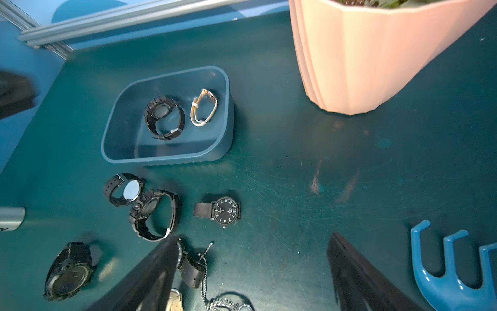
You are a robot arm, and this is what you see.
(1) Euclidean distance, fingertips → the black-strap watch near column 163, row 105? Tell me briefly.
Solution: 0.338 m, roughly.
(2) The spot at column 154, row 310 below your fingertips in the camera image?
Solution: Yes.
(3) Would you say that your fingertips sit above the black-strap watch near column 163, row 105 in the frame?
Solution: No.
